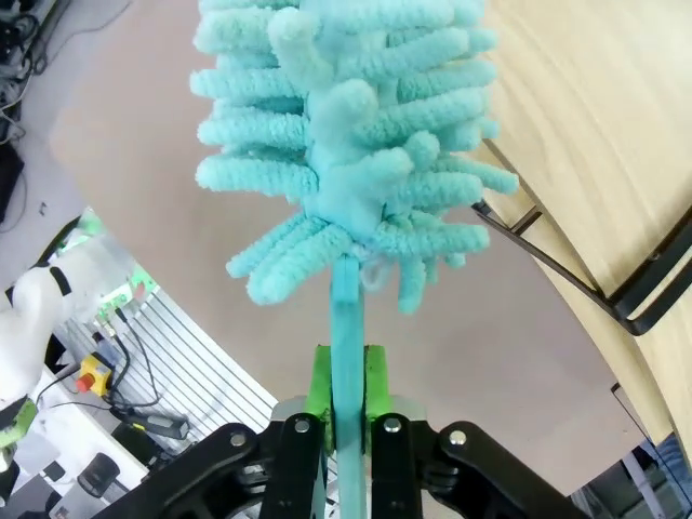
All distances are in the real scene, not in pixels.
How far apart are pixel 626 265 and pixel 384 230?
133 mm

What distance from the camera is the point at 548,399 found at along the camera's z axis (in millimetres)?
552

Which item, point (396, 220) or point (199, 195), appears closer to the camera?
point (396, 220)

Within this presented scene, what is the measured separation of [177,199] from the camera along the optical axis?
535 millimetres

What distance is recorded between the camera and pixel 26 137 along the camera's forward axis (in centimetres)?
150.5

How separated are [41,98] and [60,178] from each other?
47.2cm

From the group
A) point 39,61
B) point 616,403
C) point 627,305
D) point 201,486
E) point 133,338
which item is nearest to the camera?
point 201,486

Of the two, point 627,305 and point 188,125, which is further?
point 188,125

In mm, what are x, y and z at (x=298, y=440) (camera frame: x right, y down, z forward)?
(-12, 46, 97)

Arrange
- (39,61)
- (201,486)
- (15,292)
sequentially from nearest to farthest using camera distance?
(201,486) < (15,292) < (39,61)

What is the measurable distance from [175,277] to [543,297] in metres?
0.551

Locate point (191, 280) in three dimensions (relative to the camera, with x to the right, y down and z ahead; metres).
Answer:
(-0.237, 0.019, 0.570)

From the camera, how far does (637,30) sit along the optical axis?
0.122m

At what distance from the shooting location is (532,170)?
0.495ft

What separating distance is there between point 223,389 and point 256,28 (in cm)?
82.1

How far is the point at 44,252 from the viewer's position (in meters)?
0.621

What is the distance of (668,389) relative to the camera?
169 mm

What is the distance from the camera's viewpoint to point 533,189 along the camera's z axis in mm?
153

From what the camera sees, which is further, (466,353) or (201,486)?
(466,353)

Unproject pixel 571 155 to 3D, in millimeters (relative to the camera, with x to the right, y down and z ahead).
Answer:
(98, -49, 146)

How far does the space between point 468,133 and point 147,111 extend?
0.553 meters

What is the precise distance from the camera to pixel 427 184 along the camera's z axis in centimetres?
10.6

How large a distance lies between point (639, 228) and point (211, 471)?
0.652 feet
